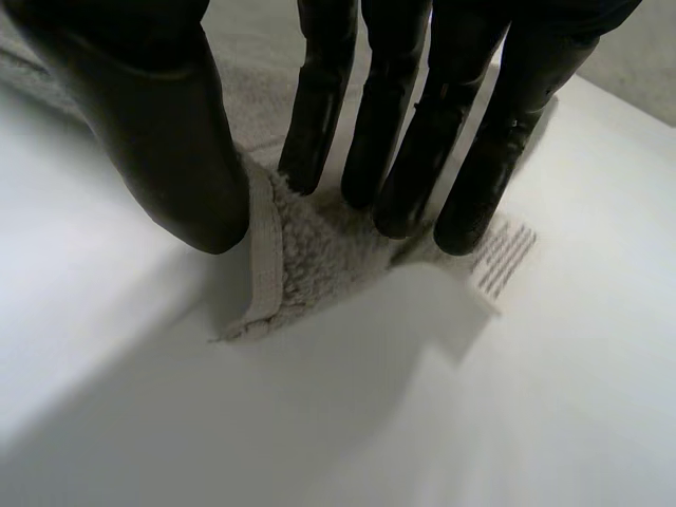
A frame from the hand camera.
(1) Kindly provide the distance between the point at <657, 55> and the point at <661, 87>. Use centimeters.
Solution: 3.9 cm
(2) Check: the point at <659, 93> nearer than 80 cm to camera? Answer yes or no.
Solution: yes
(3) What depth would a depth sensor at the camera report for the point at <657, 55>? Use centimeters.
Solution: 50.5 cm
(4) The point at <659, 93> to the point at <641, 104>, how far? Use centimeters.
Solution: 2.0 cm
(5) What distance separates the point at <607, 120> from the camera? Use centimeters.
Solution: 47.9 cm
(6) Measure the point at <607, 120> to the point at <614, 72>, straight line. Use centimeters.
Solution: 10.7 cm
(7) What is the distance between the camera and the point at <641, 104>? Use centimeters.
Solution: 53.5 cm
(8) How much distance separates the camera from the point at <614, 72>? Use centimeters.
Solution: 53.4 cm
